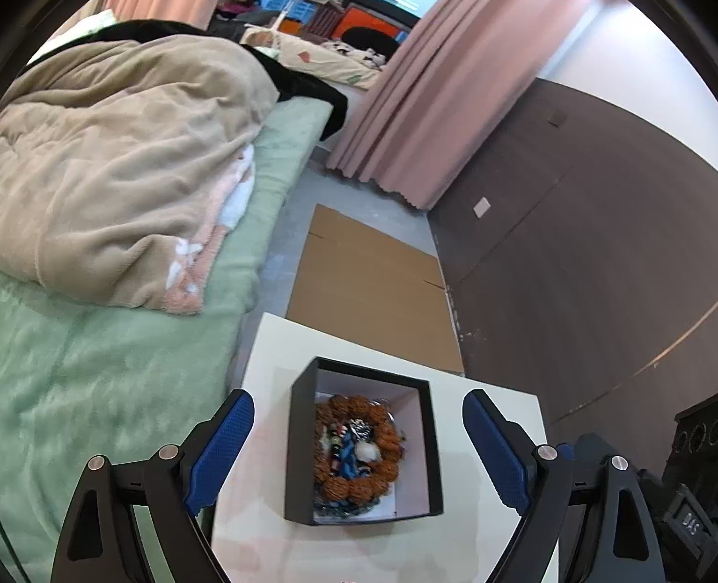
* **the surface at column 296, row 208 or the surface at column 215, row 536 farther away:** surface at column 296, row 208
* **depth of the surface at column 368, row 339 (cm):** 91
* **depth at the surface at column 287, row 126 (cm):** 62
* **the surface at column 150, row 223 camera depth (cm):** 21
* **depth of the surface at column 366, row 277 (cm):** 110
* **estimated depth of the surface at column 377, row 259 (cm):** 121
* **dist the surface at column 287, row 126 to the surface at column 150, row 223 (cm):** 55
